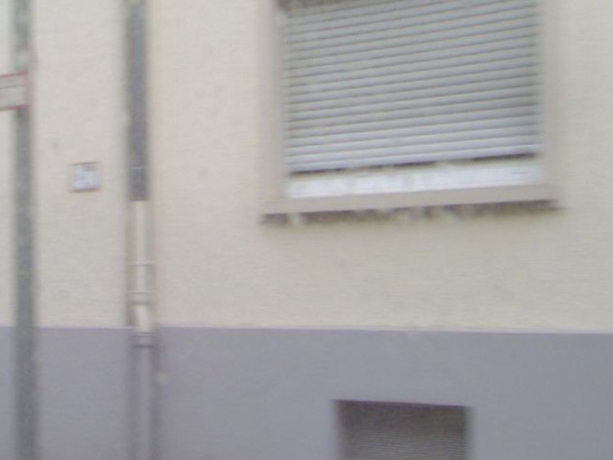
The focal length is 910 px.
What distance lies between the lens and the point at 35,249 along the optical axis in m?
5.04

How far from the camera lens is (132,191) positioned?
6.47 metres

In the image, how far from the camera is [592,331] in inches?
216

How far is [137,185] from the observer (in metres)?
6.40

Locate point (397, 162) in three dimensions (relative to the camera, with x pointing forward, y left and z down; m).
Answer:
(6.09, -0.55, -0.41)

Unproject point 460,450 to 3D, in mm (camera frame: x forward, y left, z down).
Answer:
(5847, -926, 1315)

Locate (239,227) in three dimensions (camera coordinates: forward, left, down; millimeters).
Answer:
(6283, 469, -19)

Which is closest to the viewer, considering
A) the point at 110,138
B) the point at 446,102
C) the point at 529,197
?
the point at 529,197

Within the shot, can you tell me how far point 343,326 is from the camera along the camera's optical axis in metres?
5.99

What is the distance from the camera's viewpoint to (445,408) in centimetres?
568

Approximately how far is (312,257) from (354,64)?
125 centimetres

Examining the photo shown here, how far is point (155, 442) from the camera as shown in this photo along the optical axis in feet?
20.6

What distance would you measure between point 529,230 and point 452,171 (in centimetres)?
64

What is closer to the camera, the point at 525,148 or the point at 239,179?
the point at 525,148

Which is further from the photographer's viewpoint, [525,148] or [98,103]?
[98,103]

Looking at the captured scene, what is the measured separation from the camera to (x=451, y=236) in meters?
5.79

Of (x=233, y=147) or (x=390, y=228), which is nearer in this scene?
(x=390, y=228)

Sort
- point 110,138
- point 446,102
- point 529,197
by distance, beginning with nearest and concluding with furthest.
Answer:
point 529,197
point 446,102
point 110,138

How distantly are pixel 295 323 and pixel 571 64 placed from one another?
7.18 ft

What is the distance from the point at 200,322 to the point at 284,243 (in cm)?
82

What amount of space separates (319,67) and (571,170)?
1731 millimetres

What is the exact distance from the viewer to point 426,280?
19.1 feet

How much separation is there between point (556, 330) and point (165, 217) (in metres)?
2.65
